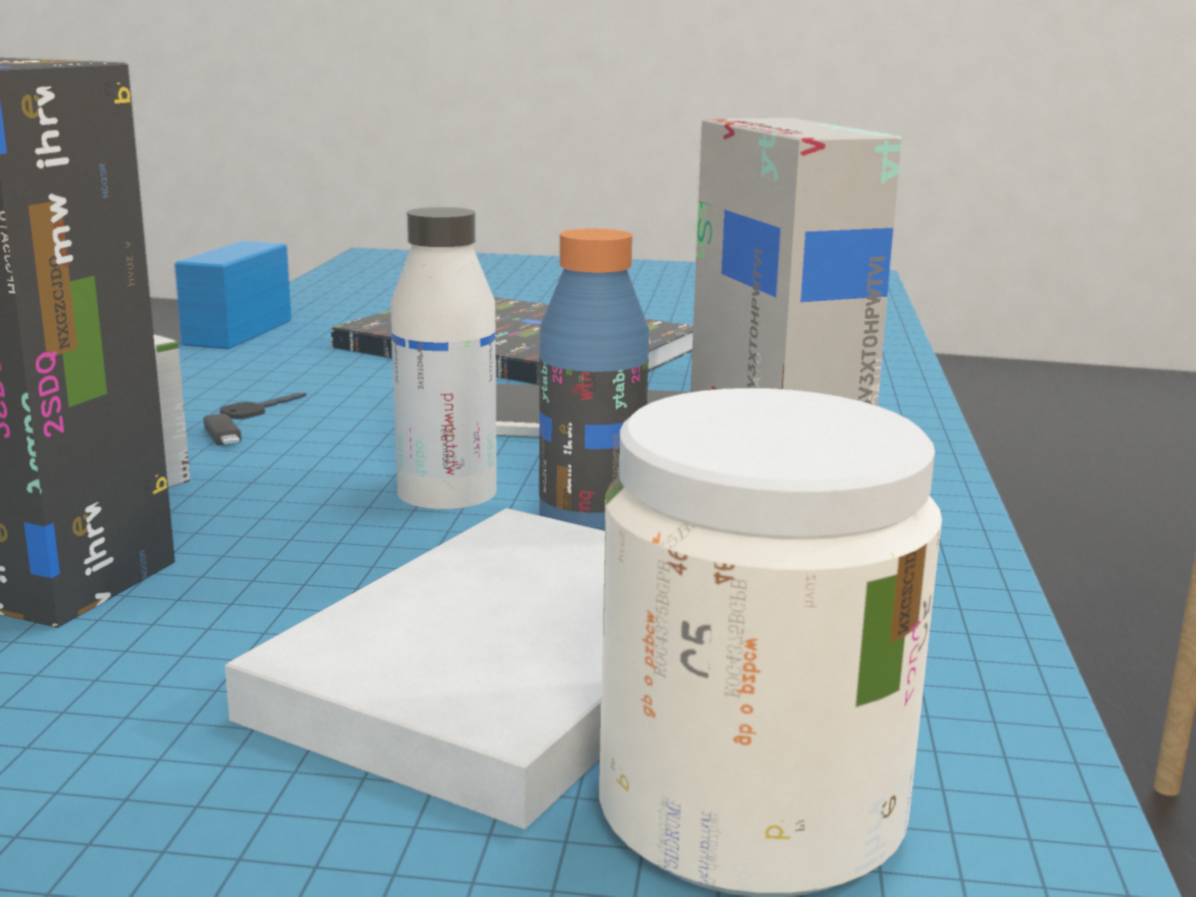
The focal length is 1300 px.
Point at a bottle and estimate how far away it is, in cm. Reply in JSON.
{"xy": [444, 365], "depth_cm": 57.1}
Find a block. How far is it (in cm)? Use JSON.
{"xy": [232, 294], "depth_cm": 85.3}
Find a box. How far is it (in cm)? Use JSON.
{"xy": [450, 670], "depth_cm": 40.5}
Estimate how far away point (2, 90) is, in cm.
41.7
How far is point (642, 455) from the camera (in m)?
0.318
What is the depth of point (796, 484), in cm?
29.9
